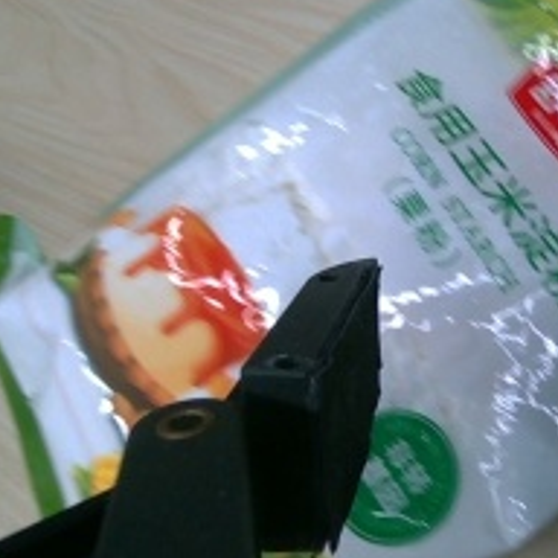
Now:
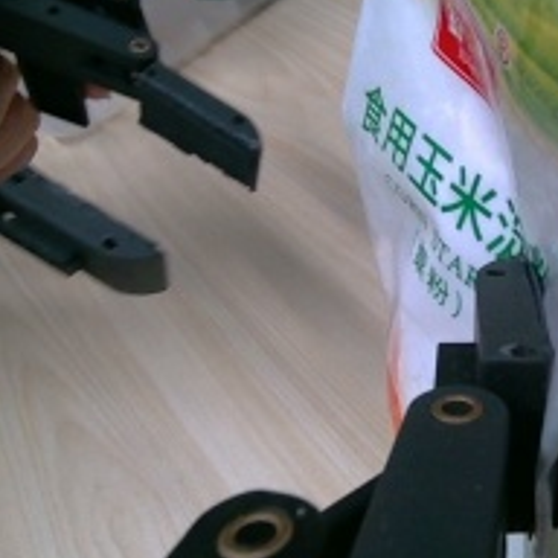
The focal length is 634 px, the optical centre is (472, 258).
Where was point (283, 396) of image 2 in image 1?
out of view
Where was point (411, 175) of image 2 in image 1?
moved
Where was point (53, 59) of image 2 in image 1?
out of view
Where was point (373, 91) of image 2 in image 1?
moved
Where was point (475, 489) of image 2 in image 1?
on the gripper
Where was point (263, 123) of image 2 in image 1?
out of view
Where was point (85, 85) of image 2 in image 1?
out of view
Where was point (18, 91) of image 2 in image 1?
out of view
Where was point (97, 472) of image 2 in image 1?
out of view
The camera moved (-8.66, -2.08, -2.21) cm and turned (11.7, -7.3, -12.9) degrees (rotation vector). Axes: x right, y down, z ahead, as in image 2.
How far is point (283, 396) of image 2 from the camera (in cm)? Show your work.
Same point in image 1: out of view, so can't triangulate
Estimated depth ~ 24.0 cm
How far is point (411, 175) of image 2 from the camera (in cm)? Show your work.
Same point in image 1: it moved, so can't triangulate
Estimated depth ~ 15.1 cm
